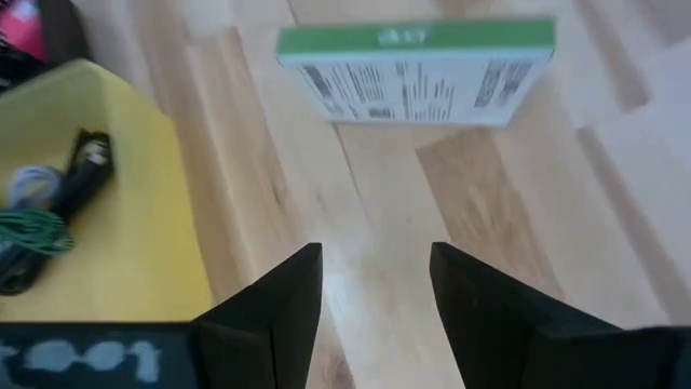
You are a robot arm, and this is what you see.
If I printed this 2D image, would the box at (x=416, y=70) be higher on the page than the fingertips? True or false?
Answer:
True.
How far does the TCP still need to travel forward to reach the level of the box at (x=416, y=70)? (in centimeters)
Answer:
7.0
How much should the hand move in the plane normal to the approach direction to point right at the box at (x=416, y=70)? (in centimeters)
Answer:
right 2.0; up 5.5
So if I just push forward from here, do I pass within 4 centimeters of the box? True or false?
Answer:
False.
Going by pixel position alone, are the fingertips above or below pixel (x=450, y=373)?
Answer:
Above.
